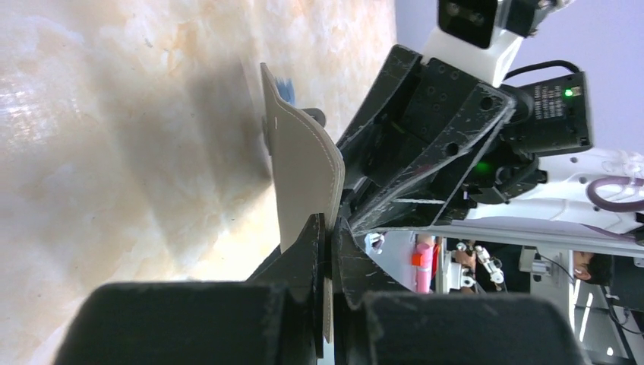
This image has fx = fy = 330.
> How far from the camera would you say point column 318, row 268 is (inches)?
3.4
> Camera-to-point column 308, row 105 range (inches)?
13.5
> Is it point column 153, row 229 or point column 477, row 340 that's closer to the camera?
point column 477, row 340
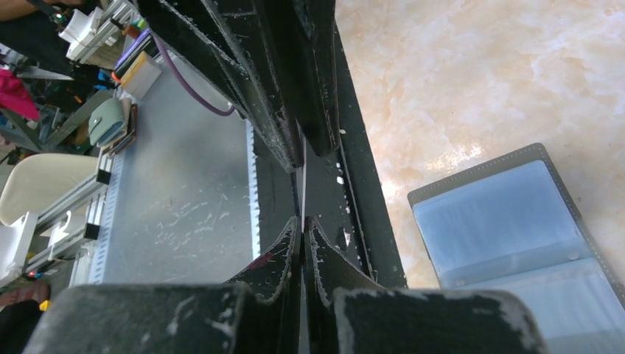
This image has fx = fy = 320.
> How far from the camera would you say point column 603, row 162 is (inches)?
8.6
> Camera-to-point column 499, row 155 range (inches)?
10.1
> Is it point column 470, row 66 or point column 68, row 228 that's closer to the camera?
point column 470, row 66
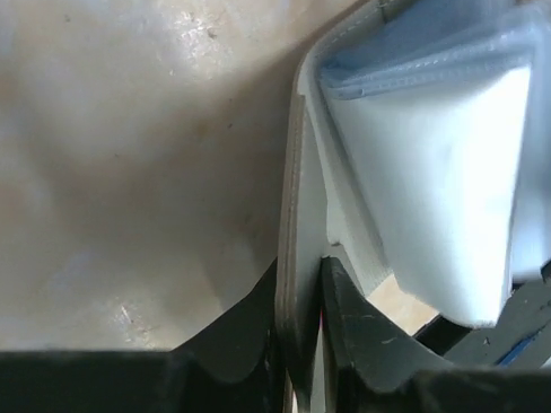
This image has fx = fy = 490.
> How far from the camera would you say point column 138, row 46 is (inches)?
4.2
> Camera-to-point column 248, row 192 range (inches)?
5.5
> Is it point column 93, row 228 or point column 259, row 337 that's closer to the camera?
point column 259, row 337
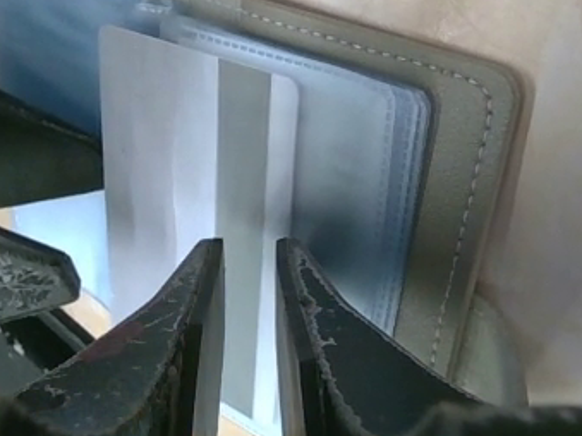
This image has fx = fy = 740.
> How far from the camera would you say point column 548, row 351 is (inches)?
5.1
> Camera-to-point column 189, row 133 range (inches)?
6.2
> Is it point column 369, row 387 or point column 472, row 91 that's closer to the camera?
point column 369, row 387
